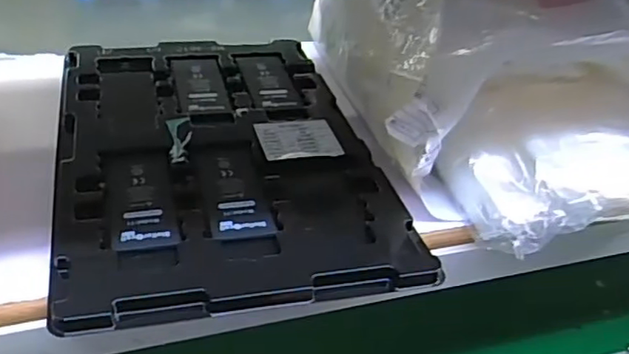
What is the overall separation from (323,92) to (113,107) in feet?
0.599

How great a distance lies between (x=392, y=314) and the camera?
0.630 m

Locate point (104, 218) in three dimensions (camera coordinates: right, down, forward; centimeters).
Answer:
(-13.5, 2.7, 36.2)

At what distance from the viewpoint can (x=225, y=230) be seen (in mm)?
369

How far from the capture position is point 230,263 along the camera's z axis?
343 mm

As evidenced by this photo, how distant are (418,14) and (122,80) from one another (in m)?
0.258

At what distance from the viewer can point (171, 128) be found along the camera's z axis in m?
0.446

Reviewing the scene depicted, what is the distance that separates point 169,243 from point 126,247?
0.026 meters

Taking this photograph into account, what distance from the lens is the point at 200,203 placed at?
15.16 inches

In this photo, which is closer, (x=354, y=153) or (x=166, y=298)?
(x=166, y=298)

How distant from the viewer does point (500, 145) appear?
405 mm

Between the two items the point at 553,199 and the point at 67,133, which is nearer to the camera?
the point at 553,199

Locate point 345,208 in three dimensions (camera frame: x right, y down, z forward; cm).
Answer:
(2.0, 2.2, 40.0)

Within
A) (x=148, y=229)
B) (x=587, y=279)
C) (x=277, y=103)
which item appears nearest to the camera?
(x=148, y=229)

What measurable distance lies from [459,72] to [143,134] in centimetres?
23.2

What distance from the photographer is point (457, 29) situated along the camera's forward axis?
383mm

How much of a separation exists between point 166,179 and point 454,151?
20.0 centimetres

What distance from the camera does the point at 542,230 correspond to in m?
0.378

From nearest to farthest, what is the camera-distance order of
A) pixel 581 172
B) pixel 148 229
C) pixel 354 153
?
pixel 148 229 → pixel 581 172 → pixel 354 153

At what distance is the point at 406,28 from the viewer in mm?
411

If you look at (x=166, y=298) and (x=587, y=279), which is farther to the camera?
(x=587, y=279)

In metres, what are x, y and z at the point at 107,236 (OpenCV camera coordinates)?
(-0.128, 0.037, 0.349)

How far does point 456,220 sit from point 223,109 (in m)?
0.207
